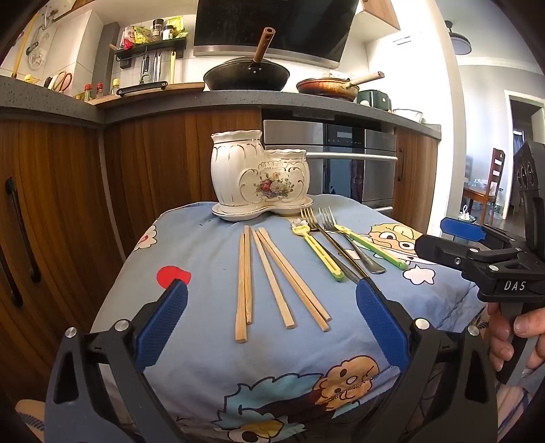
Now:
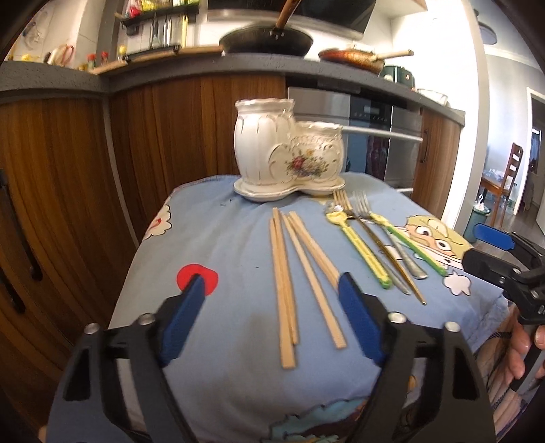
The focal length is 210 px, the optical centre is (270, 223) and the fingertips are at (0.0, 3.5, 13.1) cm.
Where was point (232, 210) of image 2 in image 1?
[209, 228]
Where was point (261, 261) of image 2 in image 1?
[229, 265]
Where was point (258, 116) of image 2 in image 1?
[229, 145]
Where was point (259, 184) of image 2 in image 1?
[232, 205]
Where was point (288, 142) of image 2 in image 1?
[255, 167]
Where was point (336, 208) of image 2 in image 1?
[301, 222]
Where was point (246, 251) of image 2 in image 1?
[217, 258]
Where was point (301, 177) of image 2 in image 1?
[270, 198]
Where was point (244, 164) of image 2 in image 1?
[219, 188]
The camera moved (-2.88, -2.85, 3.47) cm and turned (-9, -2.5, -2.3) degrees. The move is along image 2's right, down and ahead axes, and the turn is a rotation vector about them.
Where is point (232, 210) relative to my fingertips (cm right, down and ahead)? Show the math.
In image 1: (209, 228)
Lens distortion: small
Without the rotation = (209, 228) rotated by (9, 2.5, 2.3) degrees = (219, 193)
Shift in y = 193 - 210 = -17 px
Pixels from centre = 193 - 223 = -30 px
Depth = (focal length · move down - pixels from centre · move ahead) / shift = (210 · (-2.85) - (-30) · 3.47) / (-17) = (-598.5 - (-104.1)) / (-17) = -494.4 / (-17) = 29.1 cm
Right of the camera = (x - centre x) · depth / focal length = (232 - 270) · 29.1 / 210 = -5.3 cm
Down from the camera = (y - centre y) · depth / focal length = (210 - 223) · 29.1 / 210 = -1.8 cm
Offset = (right, down, depth) - fingertips = (-5.3, -1.8, 29.1) - (0.0, 3.5, 13.1) = (-5.3, -5.3, 16.0) cm
Between the fingers? no
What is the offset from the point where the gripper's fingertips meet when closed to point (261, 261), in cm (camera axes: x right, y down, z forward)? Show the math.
In image 1: (229, 265)
Lens distortion: small
Without the rotation = (229, 265) rotated by (9, 2.5, 2.3) degrees = (238, 230)
Shift in y = 230 - 261 = -31 px
Pixels from centre = 230 - 223 = 7 px
Depth = (focal length · move down - pixels from centre · move ahead) / shift = (210 · (-2.85) - 7 · 3.47) / (-31) = (-598.5 - 24.29) / (-31) = -622.79 / (-31) = 20.1 cm
Right of the camera = (x - centre x) · depth / focal length = (261 - 270) · 20.1 / 210 = -0.9 cm
Down from the camera = (y - centre y) · depth / focal length = (261 - 223) · 20.1 / 210 = 3.6 cm
Offset = (right, down, depth) - fingertips = (-0.9, 3.6, 20.1) - (0.0, 3.5, 13.1) = (-0.9, 0.1, 7.0) cm
Between the fingers? no
